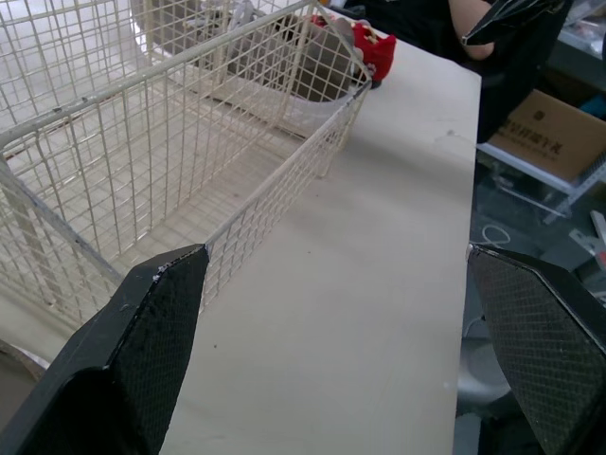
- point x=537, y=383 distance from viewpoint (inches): 3
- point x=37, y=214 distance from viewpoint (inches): 5
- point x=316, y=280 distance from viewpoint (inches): 12
